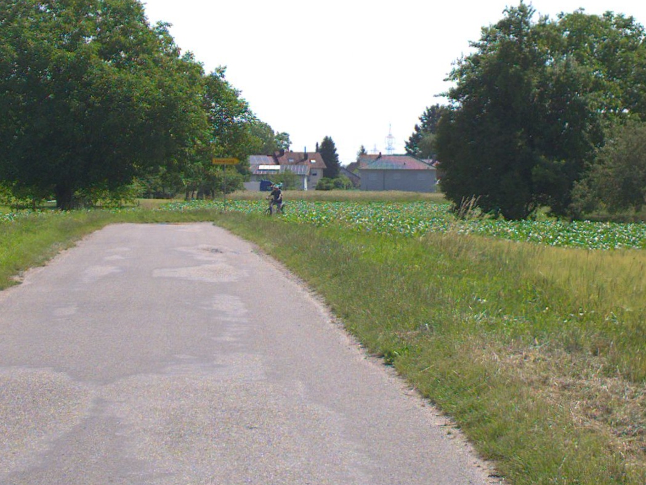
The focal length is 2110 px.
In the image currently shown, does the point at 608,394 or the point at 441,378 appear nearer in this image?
the point at 608,394

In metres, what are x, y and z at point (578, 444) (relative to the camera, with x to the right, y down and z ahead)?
(1.27, 0.99, 10.57)

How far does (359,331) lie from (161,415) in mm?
7125

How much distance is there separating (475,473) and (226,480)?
4.37ft

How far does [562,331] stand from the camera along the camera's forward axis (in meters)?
16.8

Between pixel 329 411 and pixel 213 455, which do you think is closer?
pixel 213 455

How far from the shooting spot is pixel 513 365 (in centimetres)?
1437

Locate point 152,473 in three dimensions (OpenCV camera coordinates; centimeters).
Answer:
(-82, 110, 1014)

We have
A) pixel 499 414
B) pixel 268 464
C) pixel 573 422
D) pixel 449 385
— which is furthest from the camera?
pixel 449 385

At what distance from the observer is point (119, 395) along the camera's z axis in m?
13.5

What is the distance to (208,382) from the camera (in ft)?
47.5

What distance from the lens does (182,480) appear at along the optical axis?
391 inches

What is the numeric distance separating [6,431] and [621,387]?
379cm

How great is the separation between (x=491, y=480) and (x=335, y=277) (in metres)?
15.8

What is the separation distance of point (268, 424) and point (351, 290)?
11.4m

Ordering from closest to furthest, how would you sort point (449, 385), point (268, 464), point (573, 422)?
1. point (268, 464)
2. point (573, 422)
3. point (449, 385)

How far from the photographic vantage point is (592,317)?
17.8 meters

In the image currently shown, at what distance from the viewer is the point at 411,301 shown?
19860 millimetres

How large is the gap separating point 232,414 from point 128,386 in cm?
162

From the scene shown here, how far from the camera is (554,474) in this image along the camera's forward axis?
388 inches

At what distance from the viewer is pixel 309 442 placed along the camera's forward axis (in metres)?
11.4

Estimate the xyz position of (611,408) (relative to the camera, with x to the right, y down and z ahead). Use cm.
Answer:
(166, 95, 1224)

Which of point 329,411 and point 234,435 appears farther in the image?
point 329,411
